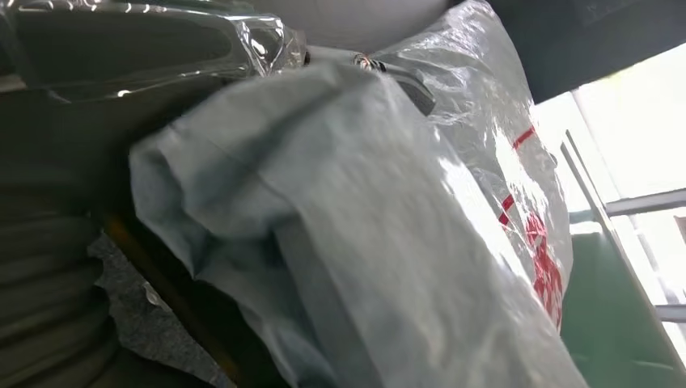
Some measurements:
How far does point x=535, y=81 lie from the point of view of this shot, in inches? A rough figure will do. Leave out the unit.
14

